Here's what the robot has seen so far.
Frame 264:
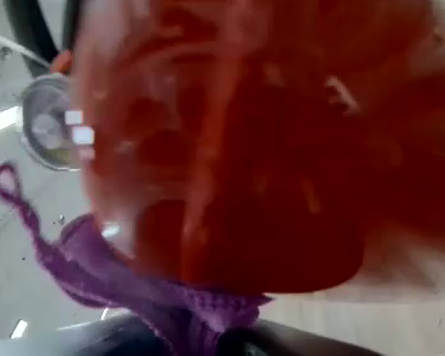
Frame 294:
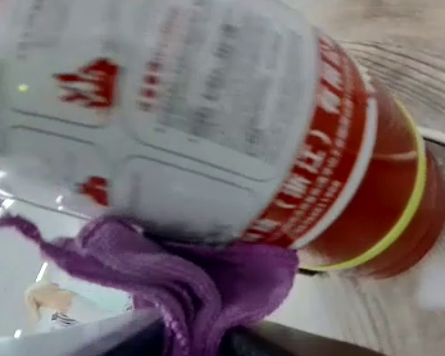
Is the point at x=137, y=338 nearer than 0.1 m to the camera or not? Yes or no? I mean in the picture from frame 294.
yes
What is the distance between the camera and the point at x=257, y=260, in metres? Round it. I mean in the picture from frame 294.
0.1 m
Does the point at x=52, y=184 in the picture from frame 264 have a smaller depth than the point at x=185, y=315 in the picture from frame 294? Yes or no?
no
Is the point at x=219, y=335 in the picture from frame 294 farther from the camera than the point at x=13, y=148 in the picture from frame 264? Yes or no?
no
